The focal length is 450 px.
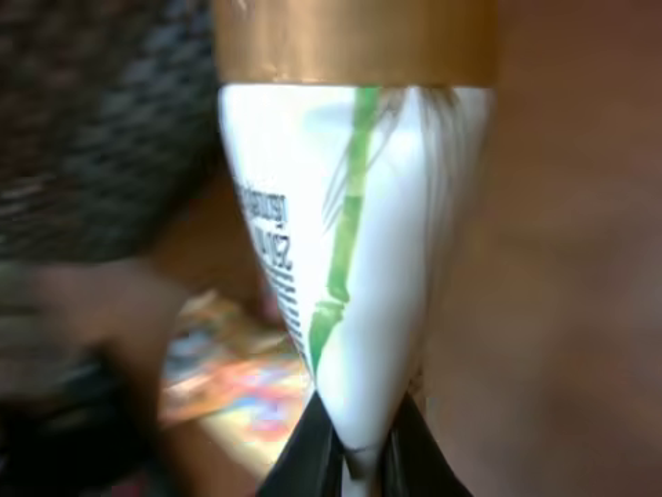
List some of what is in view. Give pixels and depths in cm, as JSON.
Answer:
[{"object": "tube", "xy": [353, 249], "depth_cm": 6.6}]

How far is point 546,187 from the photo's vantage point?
31.6 centimetres

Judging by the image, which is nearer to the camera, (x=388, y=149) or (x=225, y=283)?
(x=388, y=149)

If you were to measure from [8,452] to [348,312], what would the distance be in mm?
440

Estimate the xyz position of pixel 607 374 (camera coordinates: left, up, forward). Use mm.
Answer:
(-177, -81, 273)

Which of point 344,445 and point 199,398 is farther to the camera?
point 199,398

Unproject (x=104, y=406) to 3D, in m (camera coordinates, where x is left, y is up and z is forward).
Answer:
(0.238, -0.166, 0.486)

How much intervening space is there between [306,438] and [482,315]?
280 millimetres

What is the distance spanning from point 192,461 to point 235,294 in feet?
0.56

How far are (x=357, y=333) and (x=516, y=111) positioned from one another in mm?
328

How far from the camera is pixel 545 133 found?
32.3 cm

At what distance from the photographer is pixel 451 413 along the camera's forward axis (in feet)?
1.06

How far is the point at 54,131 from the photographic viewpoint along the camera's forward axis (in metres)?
0.39

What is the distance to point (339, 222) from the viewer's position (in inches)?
2.60

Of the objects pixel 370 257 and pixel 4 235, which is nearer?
pixel 370 257

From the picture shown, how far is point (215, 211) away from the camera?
0.51 meters

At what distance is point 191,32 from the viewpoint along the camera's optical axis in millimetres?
392

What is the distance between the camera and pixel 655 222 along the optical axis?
0.894 feet
